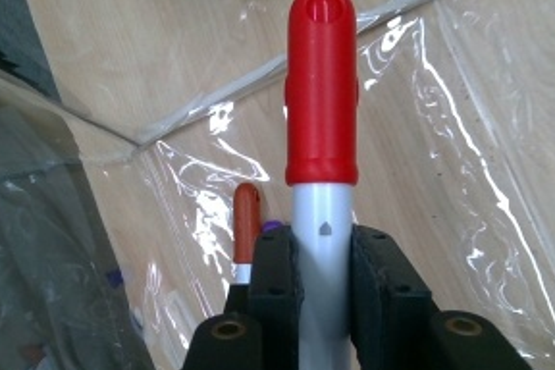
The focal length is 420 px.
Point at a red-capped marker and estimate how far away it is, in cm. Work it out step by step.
Pixel: (320, 93)
Endpoints: (284, 91), (357, 91)
Size in pixels = 357 - 284 = 73 px
Real size ≈ 1.8 cm
Depth = focal length · real size / size in pixels = 420 · 1.8 / 73 = 10.4 cm
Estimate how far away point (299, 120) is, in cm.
10.0
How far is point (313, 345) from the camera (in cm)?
9.6
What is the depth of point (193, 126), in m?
0.26
